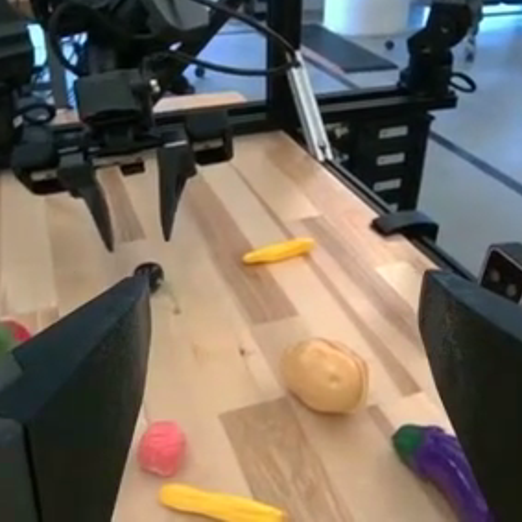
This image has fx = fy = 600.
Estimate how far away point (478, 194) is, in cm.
254.3
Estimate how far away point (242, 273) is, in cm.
51.5
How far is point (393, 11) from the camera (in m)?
5.14
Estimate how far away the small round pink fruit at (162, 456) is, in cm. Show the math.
Physical size ~ 2.9 cm
Endpoints: (162, 421), (162, 476)
Size in the image = 476 - 421 = 55 px
Distance = focal length * physical size / size in the image = 600 * 2.9 / 55 = 31.6 cm
